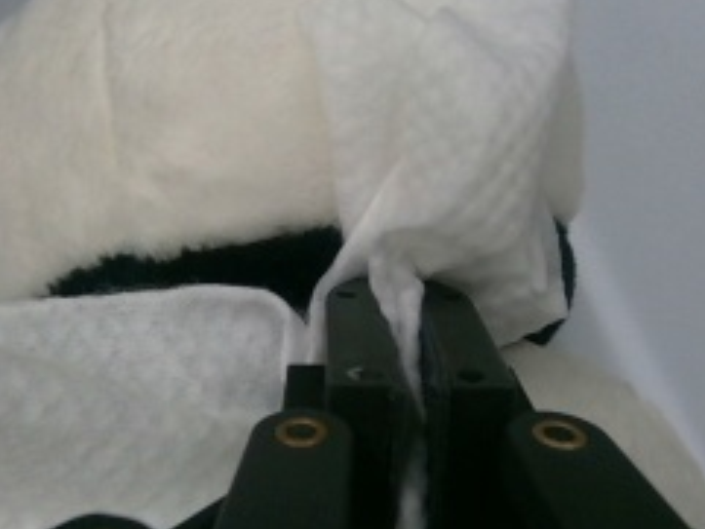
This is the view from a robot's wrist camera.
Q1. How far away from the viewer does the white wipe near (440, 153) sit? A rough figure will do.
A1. 4 inches.

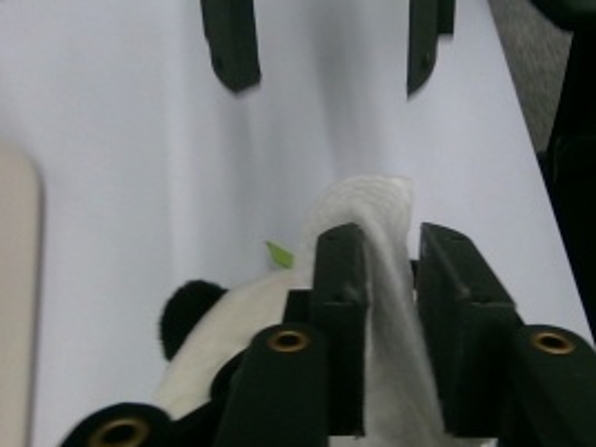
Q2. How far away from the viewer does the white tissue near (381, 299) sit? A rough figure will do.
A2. 4 inches.

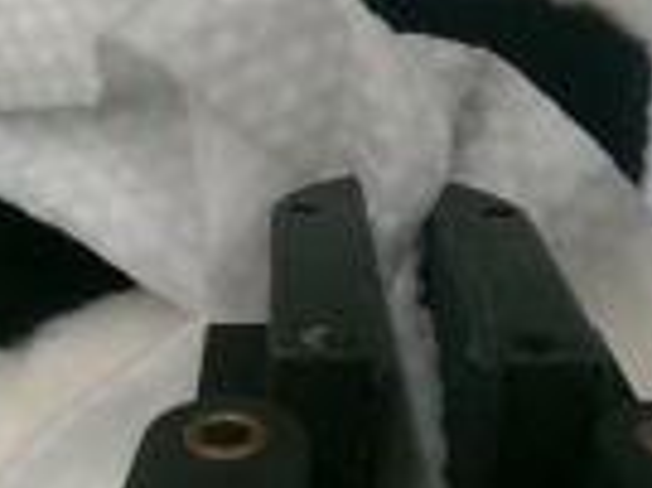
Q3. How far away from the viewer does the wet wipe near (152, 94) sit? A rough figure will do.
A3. 4 inches.

